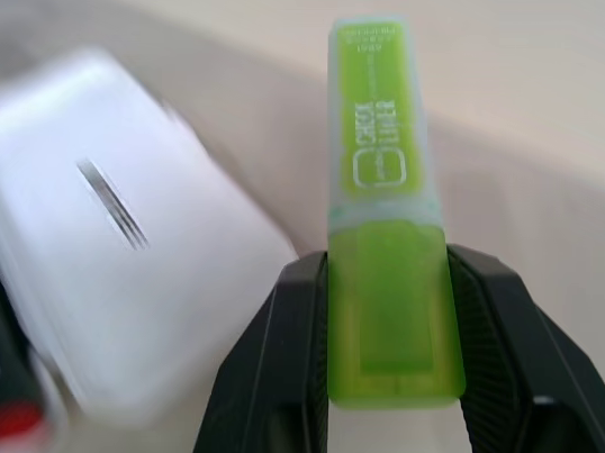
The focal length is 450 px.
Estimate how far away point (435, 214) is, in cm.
9.2
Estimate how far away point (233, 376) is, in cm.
6.1
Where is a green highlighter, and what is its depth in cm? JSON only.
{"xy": [388, 269], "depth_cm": 8.5}
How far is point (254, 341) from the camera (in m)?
0.065
